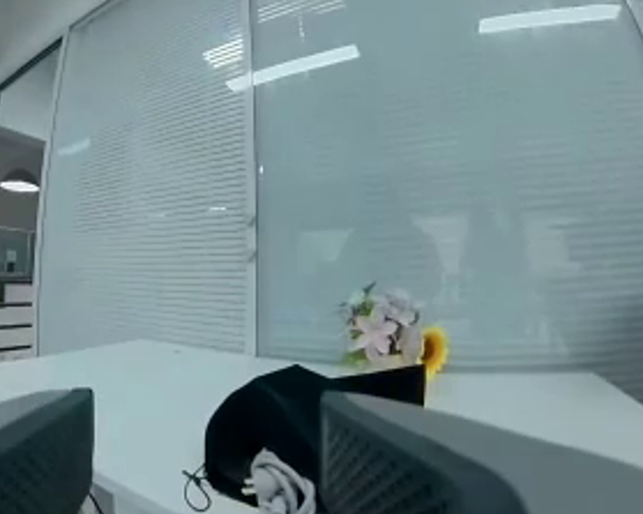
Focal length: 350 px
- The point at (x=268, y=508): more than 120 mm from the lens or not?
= yes
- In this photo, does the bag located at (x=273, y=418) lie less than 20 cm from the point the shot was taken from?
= no
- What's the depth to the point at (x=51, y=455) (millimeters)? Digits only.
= 57
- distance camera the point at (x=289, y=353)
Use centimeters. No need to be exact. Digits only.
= 92
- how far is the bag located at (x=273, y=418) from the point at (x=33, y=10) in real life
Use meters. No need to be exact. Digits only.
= 2.79
